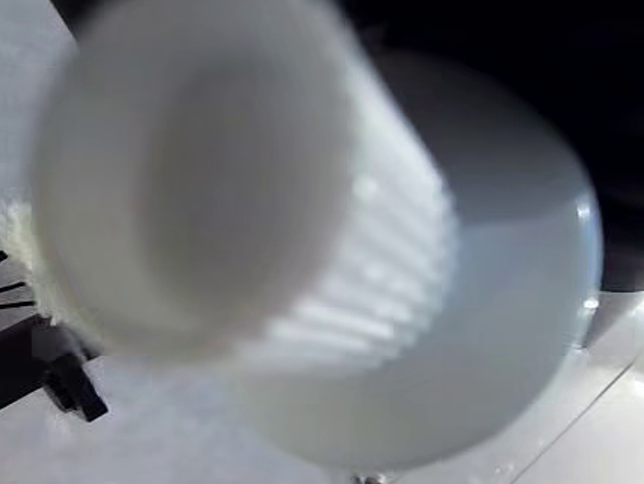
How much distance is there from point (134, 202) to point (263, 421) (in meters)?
0.054

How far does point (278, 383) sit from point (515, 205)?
49mm

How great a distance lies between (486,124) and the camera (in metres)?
0.063

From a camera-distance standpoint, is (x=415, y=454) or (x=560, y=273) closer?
(x=560, y=273)

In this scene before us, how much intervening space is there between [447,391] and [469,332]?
0.59 inches

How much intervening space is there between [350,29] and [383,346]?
0.047 m

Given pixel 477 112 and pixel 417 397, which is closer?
pixel 477 112

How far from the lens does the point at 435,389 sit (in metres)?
0.086

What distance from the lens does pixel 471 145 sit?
64 millimetres

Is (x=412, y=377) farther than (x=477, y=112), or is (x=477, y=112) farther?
(x=412, y=377)

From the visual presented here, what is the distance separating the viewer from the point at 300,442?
93 millimetres

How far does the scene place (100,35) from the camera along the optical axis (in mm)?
59

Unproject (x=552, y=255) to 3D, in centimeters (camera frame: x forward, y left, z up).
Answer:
(7.3, -3.8, -0.2)

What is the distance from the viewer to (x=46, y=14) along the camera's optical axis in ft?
1.063

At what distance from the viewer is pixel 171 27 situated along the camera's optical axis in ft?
0.175

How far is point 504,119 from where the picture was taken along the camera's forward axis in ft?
0.206

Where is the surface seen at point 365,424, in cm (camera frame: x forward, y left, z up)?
(9.3, -0.9, -3.9)

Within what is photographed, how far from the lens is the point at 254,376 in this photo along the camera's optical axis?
0.204 ft

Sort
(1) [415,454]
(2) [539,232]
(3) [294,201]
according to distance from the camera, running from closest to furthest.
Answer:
(3) [294,201] → (2) [539,232] → (1) [415,454]

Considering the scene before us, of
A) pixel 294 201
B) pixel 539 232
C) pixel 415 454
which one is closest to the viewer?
pixel 294 201

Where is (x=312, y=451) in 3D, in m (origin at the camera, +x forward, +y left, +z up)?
(0.096, 0.002, -0.046)

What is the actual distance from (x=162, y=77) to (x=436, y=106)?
3.4cm

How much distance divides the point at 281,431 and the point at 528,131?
71 millimetres
